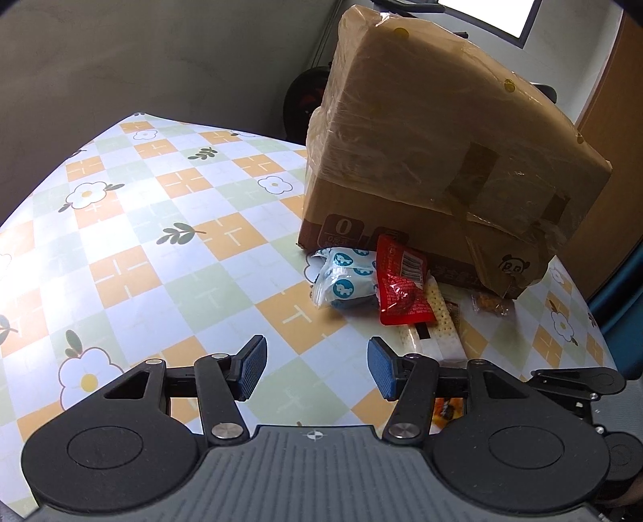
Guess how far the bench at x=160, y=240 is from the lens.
around 10.0 in
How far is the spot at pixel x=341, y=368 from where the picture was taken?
around 8.6 in
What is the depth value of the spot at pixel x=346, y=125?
around 7.8 in
